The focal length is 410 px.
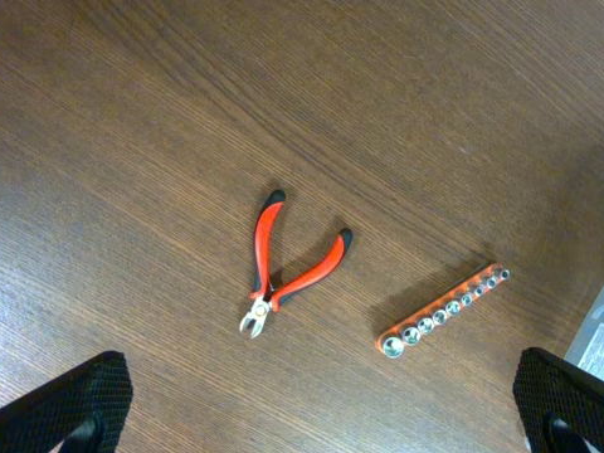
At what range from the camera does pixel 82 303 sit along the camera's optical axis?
11.83 inches

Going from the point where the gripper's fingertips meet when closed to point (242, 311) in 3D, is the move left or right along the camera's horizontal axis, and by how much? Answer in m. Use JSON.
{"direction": "left", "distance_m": 0.050}

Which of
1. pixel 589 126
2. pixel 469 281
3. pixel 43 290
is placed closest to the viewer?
pixel 43 290

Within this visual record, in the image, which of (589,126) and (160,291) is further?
(589,126)

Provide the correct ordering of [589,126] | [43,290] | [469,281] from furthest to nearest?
[589,126] → [469,281] → [43,290]

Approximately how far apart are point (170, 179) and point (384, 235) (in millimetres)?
169

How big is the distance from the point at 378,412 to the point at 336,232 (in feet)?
0.485

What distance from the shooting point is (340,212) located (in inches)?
12.59

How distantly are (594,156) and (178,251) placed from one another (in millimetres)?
360

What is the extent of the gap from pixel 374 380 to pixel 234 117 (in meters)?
0.232

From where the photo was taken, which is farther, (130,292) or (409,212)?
(409,212)

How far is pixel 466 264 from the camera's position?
330 millimetres

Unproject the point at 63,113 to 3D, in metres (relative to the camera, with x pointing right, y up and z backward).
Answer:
(-0.170, 0.080, -0.300)

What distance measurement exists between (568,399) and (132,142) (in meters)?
0.304

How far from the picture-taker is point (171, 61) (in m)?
0.308

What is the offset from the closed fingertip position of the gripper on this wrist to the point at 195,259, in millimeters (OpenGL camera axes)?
(-83, 9, -214)

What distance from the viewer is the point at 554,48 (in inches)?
13.40

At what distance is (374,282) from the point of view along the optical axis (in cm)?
32.2

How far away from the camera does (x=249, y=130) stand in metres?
0.314

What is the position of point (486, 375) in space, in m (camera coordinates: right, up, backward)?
(0.154, -0.125, -0.331)

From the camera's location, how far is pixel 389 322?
1.061 feet

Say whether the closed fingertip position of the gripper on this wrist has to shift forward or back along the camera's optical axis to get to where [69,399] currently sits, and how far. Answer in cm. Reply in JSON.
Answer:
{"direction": "back", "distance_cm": 1.9}

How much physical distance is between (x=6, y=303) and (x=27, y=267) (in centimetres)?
2.8

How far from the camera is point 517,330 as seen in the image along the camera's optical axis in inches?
13.16

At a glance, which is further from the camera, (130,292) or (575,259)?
(575,259)

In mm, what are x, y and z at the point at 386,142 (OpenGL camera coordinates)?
(68, 67, -324)

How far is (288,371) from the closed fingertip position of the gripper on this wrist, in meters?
0.234
